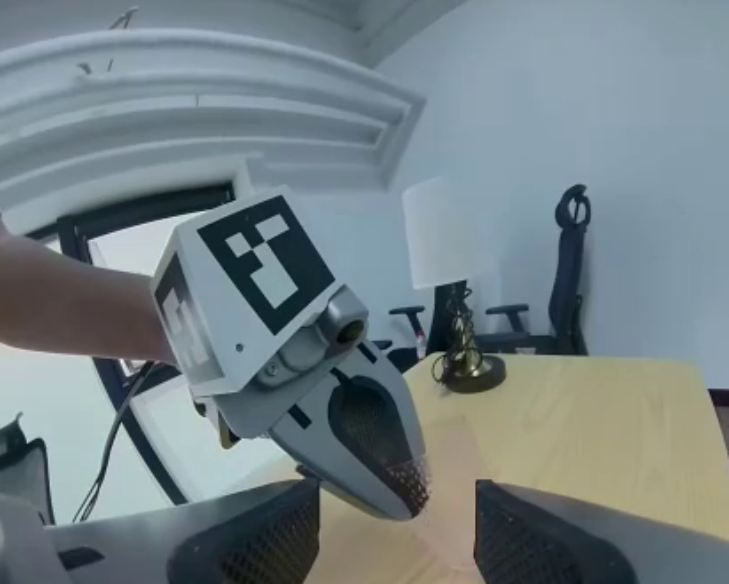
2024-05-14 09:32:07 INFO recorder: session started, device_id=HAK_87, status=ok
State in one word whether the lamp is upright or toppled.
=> Upright
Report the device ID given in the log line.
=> The device ID is HAK_87.
What's the distance from my viewpoint to pixel <426, 192>?
=> Close to 43.1 cm.
Estimate how far from the lens the point seen at <449, 512> is.
=> It's 12.0 cm away.
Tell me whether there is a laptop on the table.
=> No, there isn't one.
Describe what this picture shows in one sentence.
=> A hand-held gripper with a black-and-white marker reaches over a light wooden table in a white-walled room, with a lamp on the table and a dark office chair behind it.
